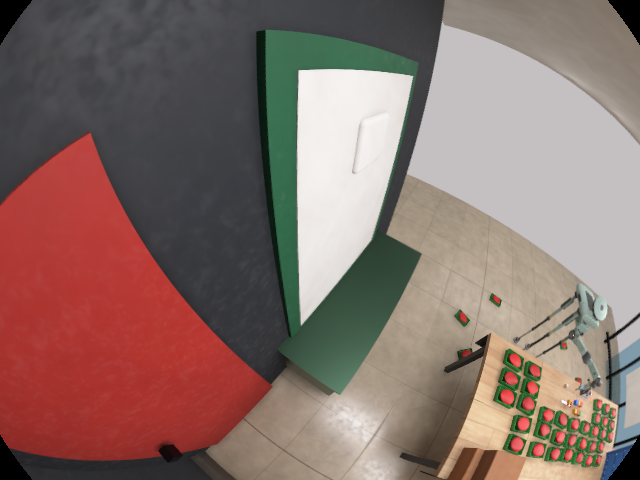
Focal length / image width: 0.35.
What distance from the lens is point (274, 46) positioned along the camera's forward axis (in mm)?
341

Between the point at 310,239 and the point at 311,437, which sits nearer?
the point at 310,239

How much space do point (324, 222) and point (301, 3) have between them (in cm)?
82.2

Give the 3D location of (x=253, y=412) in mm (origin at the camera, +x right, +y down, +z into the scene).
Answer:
(-615, 1595, 1599)

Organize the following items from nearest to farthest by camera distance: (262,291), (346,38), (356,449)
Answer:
(346,38), (262,291), (356,449)

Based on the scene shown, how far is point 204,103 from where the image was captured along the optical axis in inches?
13.10

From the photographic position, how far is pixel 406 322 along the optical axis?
7.670 feet

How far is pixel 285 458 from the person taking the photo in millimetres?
1310

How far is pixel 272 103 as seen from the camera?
0.435 meters

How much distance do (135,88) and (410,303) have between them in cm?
286.7

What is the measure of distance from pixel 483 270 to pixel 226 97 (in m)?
3.833

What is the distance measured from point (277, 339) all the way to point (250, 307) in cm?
59.0

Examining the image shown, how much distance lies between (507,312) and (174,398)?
376.4cm

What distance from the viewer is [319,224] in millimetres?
948

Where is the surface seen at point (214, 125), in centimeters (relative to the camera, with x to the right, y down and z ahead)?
(-21.2, -23.0, 37.9)

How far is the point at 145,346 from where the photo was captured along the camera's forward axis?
41.0cm

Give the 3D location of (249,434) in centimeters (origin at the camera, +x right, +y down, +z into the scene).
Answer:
(-63.9, 176.3, 143.9)

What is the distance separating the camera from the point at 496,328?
221.5 centimetres

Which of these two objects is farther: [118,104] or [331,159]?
[331,159]

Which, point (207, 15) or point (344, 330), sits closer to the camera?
point (207, 15)

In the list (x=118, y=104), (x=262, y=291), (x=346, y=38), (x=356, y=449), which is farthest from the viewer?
(x=356, y=449)

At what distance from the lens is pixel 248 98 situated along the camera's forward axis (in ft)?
1.336

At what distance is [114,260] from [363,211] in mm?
1320
